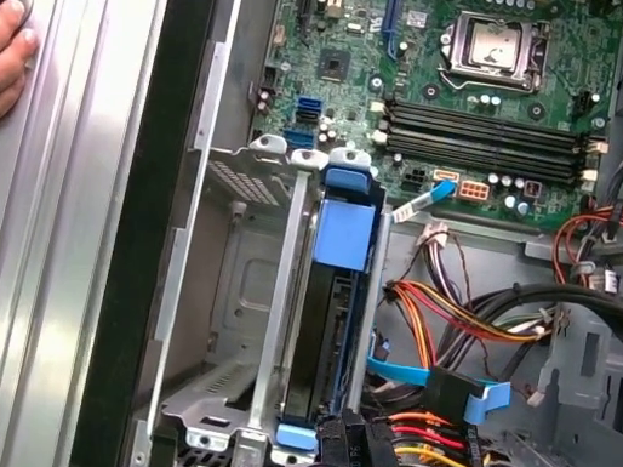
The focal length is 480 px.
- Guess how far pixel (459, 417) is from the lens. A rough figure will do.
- It's roughly 7 inches from the lens.
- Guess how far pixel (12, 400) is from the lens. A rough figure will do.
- It's roughly 14 inches from the lens.
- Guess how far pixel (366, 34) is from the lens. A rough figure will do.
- It's roughly 14 inches from the lens.
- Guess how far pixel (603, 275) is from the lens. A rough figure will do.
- It's roughly 11 inches from the lens.
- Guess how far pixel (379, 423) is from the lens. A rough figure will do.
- It's roughly 6 inches from the lens.
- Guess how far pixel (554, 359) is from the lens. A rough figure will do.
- It's roughly 11 inches from the lens.
